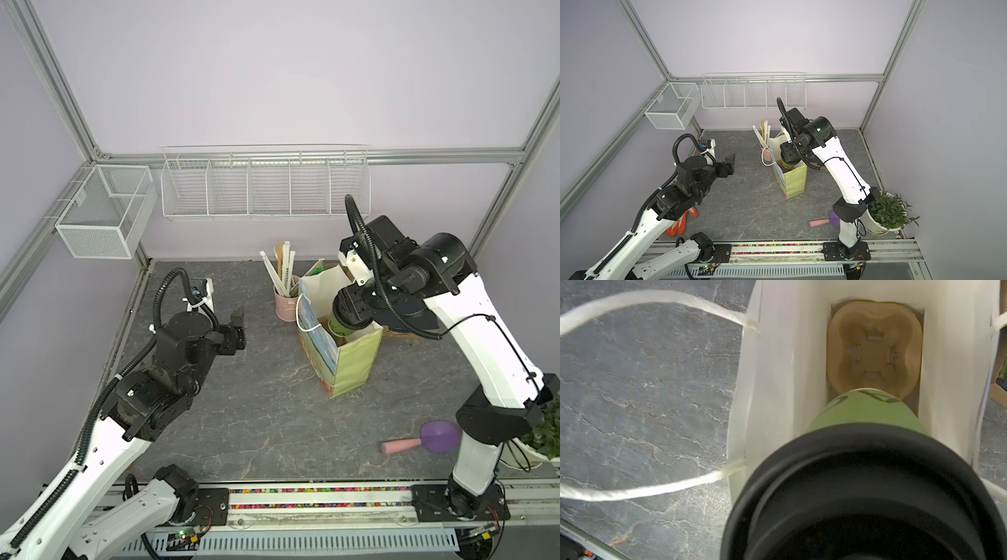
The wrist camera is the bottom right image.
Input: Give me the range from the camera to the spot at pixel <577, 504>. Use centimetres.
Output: About 50.8 centimetres.
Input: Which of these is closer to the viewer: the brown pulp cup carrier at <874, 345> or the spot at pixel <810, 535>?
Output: The spot at pixel <810, 535>.
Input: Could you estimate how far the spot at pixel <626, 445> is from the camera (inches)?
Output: About 19.3 inches.
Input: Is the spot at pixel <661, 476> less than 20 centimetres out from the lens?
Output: No.
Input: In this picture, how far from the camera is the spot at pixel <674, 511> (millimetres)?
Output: About 474 millimetres.
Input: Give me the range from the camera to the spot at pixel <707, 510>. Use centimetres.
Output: About 46.2 centimetres.
